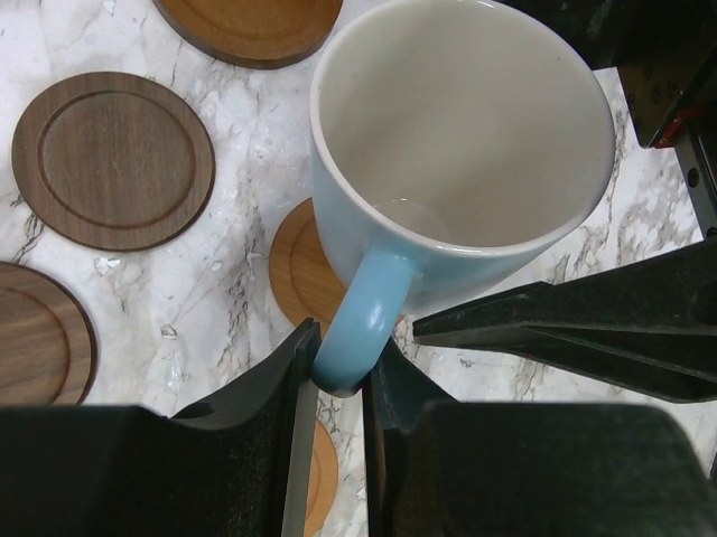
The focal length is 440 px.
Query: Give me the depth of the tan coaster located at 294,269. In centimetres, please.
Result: about 24 centimetres
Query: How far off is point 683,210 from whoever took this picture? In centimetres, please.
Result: about 35 centimetres
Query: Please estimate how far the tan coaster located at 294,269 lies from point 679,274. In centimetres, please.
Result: about 19 centimetres
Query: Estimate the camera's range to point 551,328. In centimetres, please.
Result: about 11 centimetres
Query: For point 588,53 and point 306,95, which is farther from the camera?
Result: point 306,95
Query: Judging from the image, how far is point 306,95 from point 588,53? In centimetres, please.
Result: about 15 centimetres
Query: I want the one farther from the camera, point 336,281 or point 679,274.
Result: point 336,281
